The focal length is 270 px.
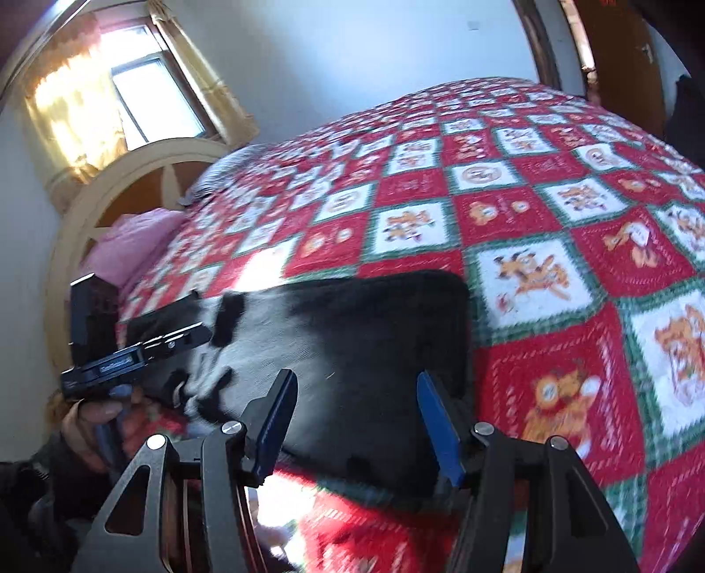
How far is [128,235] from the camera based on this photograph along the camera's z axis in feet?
2.375

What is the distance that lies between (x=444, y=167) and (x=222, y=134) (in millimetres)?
1932

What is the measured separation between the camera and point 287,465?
0.158 meters

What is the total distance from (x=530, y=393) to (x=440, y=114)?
2.396ft

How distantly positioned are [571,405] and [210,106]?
227.5 centimetres

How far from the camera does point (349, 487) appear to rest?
132 millimetres

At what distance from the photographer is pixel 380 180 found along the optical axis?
1.233 feet

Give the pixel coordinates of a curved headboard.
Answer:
[114,189]

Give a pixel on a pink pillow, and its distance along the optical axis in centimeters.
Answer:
(132, 242), 71.7 centimeters

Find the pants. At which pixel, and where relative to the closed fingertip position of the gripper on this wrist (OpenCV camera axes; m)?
[361, 352], offset (0.003, -0.005, 0.043)

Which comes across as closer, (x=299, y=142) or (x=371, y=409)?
(x=371, y=409)

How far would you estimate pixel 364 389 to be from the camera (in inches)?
6.11

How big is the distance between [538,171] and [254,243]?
0.436 meters

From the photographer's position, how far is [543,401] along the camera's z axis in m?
0.106

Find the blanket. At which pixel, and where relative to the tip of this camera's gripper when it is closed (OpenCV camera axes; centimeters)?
[551, 211], offset (18.2, -12.2, 6.4)

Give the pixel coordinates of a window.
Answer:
[145, 88]

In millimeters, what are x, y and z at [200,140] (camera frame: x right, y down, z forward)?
(-1042, -1093, 1353)

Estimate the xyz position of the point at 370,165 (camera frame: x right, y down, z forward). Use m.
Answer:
(0.027, -0.245, 0.438)

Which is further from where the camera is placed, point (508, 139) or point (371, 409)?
point (508, 139)

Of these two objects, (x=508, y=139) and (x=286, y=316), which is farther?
(x=508, y=139)

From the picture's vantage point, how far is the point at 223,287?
0.362m

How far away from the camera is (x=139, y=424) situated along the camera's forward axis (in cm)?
28.5
